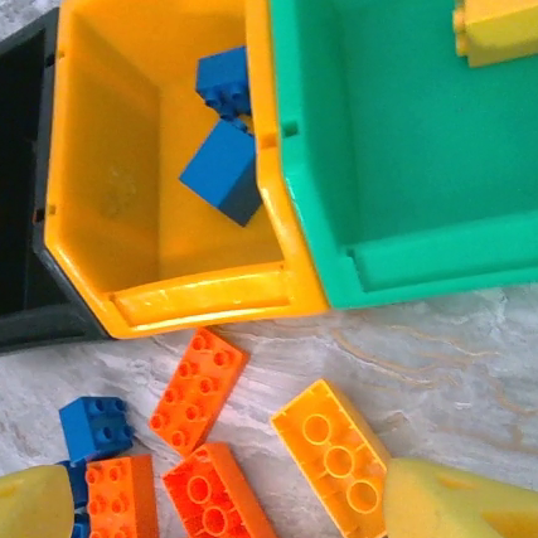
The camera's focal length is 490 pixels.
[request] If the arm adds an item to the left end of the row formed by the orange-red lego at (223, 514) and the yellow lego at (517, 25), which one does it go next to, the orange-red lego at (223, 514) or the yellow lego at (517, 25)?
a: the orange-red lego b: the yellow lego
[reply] a
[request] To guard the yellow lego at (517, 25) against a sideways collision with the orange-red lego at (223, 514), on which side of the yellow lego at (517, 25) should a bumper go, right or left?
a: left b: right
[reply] a
